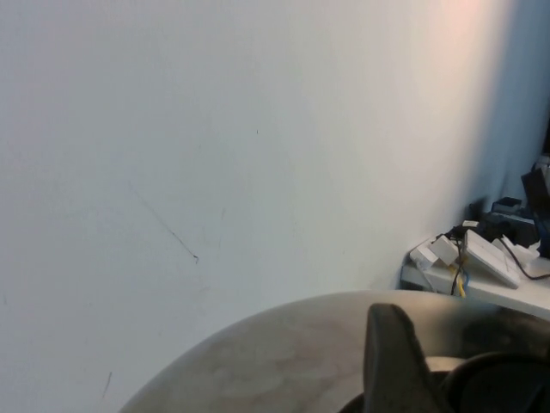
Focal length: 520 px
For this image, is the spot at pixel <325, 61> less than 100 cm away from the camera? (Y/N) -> Y
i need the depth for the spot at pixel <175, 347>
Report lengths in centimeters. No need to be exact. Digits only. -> 58
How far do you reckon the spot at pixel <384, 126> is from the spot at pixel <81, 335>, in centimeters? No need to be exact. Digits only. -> 55
